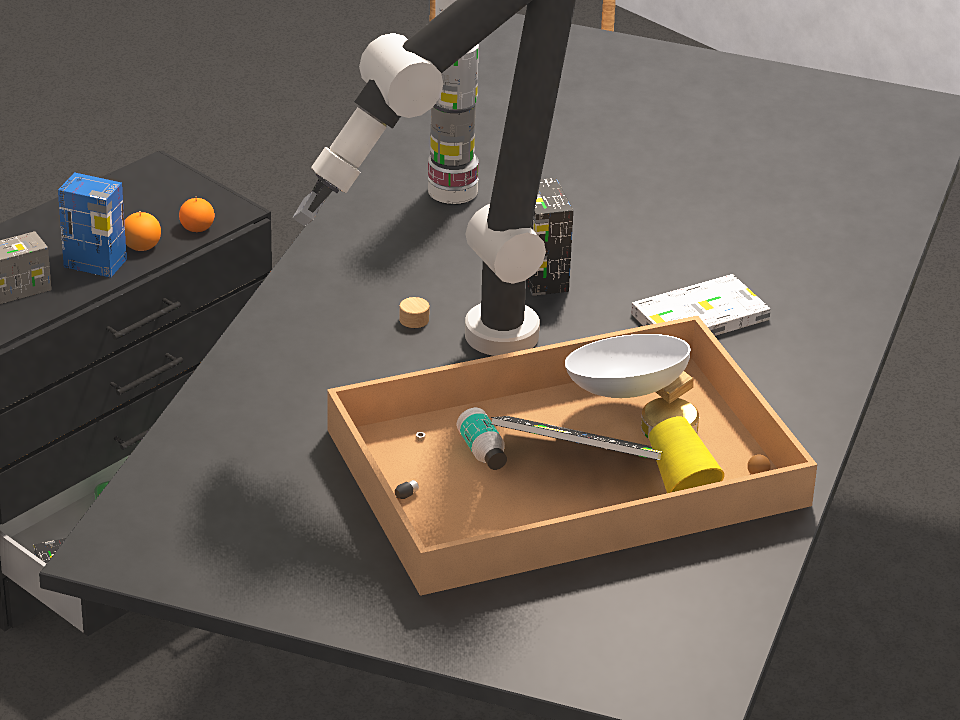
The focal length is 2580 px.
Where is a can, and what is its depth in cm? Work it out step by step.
Position in the image: (452, 136)
Endpoints: (431, 134), (474, 135)
Size in the image = sqrt((474 - 431)^2 + (135 - 134)^2) = 43 px
Actual size ≈ 7.2 cm
Depth = focal length * actual size / size in the image = 2580 * 7.2 / 43 = 432.0 cm
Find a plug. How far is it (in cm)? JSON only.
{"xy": [406, 489], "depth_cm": 368.8}
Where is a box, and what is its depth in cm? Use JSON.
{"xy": [707, 302], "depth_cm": 410.1}
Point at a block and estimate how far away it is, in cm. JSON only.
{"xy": [304, 211], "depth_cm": 371.2}
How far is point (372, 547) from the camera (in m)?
3.61
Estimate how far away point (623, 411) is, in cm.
388.8
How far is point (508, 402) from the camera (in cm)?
389.9
